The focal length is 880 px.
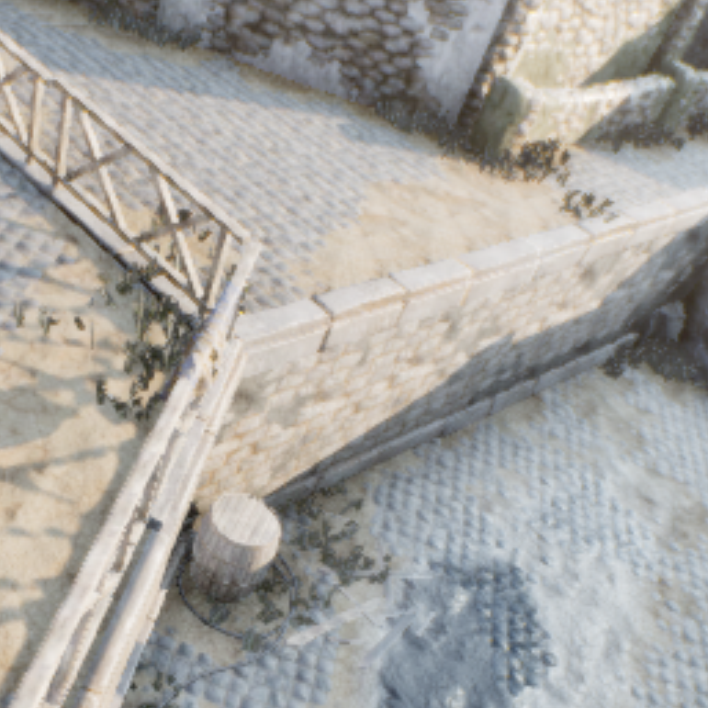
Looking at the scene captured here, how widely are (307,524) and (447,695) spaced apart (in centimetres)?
315

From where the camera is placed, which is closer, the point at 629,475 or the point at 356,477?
the point at 356,477

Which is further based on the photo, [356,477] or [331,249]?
[356,477]

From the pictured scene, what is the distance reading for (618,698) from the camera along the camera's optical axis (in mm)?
11994

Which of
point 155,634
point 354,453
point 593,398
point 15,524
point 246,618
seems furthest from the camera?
point 593,398

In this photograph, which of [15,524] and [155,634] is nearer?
[15,524]

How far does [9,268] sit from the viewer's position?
950 cm

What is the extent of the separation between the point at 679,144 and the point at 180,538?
46.9 feet

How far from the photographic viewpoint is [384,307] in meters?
11.5

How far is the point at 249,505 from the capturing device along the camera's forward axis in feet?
36.0

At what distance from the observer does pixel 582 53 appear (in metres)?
18.8

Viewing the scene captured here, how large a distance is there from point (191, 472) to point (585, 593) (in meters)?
7.93

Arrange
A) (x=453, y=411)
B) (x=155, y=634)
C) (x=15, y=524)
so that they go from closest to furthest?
(x=15, y=524), (x=155, y=634), (x=453, y=411)

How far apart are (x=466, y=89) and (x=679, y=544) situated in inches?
331

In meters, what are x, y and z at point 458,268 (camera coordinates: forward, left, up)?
(12.71, -1.27, 0.98)

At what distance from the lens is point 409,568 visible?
41.5 feet

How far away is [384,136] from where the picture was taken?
1617 cm

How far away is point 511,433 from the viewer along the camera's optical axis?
53.8 ft

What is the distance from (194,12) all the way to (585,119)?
739 centimetres

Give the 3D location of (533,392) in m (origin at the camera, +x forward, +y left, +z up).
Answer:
(17.65, -3.22, -0.91)

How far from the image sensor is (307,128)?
50.5 ft

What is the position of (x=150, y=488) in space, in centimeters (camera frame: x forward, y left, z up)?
(668, 160, -106)

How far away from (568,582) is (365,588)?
3442 mm
